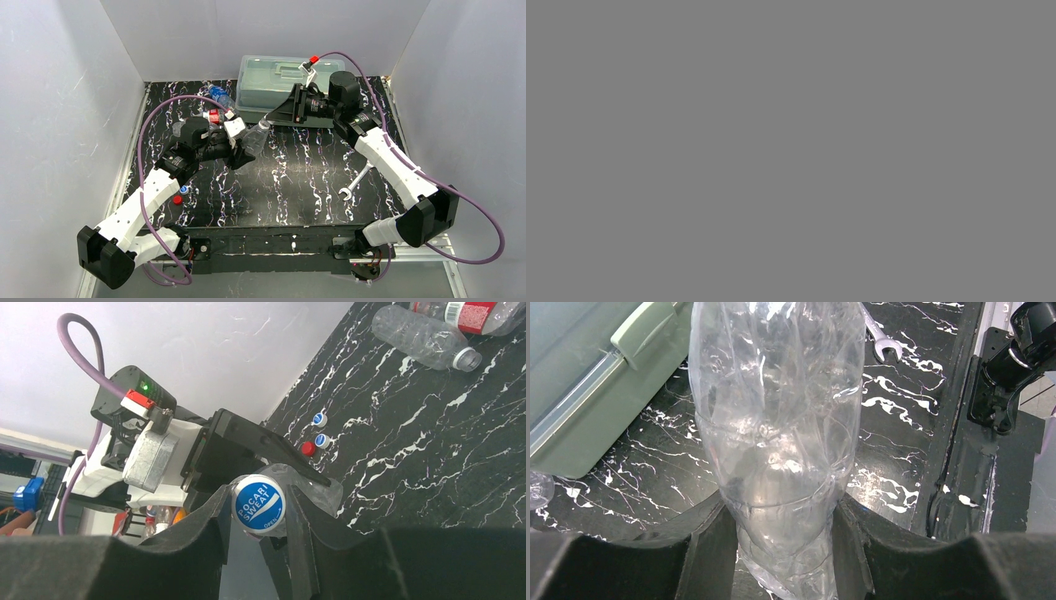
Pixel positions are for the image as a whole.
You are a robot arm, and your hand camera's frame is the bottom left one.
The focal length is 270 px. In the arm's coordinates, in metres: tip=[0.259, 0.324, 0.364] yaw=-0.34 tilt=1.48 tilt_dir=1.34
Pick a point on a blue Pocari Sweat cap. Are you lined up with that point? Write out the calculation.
Blue Pocari Sweat cap: pixel (258, 505)
Spot straight below the gripper: (259, 488)
Offset right in the image ≈ 0.004 m
Offset up in the image ≈ -0.012 m
Image right, in the arm's axes = (cos(yaw), sin(yaw)) = (cos(-0.34), sin(-0.34)) = (0.943, -0.333)
Image up, in the arm's axes = (-sin(yaw), cos(yaw)) = (0.333, 0.943)
Move = offset right * image right + offset up * image up = 0.004 * (0.943, -0.333) + (-0.012) * (0.333, 0.943) = (0.000, -0.013) m
Goal = tip + move = (0.259, 0.324) + (0.000, -0.013) = (0.259, 0.311) m
Distance to move = sqrt(0.000^2 + (-0.013)^2) = 0.013 m
Lined up (within 0.02 m)? 0.013 < 0.02, so yes
